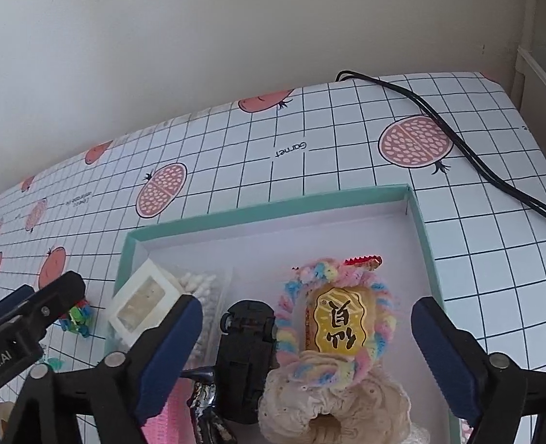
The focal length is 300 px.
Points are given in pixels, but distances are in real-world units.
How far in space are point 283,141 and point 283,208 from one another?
0.100 m

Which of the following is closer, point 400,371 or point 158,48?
point 400,371

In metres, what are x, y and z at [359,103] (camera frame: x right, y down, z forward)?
(0.086, -0.121, 0.278)

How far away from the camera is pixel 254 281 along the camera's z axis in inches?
8.21

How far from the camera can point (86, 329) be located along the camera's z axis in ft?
0.778

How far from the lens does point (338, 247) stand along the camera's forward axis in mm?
201

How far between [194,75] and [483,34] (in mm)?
418

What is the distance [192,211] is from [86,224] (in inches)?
6.84

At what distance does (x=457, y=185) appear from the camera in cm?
19.9

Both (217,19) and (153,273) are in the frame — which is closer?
(153,273)

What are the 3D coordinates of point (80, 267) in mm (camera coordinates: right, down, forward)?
(-225, 52, 293)

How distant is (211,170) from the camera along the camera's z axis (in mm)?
294

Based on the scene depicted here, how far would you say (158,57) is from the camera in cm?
37.0

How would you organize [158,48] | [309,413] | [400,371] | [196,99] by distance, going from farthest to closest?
1. [196,99]
2. [158,48]
3. [400,371]
4. [309,413]

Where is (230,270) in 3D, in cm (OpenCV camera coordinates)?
(-3.2, 3.6, 21.9)

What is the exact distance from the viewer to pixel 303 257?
0.206 meters

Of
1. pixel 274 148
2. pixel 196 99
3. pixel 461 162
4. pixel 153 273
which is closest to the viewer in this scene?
pixel 153 273

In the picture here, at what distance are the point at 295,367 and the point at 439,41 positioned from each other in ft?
1.327

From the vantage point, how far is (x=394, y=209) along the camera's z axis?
0.194 m

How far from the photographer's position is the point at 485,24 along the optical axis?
0.249 m

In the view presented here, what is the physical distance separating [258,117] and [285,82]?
120 mm

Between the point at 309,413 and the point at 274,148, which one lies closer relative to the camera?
the point at 309,413

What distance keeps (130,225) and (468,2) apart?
483mm
